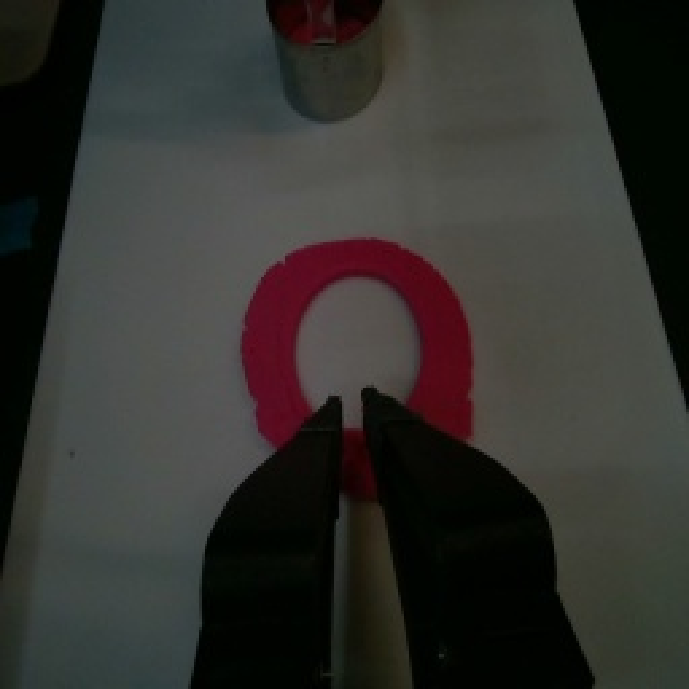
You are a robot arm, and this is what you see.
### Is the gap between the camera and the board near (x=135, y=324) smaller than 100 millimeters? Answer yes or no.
no

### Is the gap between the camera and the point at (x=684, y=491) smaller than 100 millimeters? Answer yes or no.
no

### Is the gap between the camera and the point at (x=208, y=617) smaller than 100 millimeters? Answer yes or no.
yes

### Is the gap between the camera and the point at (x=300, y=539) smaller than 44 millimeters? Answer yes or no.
no

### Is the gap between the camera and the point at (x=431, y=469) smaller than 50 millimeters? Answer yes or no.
no

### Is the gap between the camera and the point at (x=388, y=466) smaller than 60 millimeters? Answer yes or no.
no

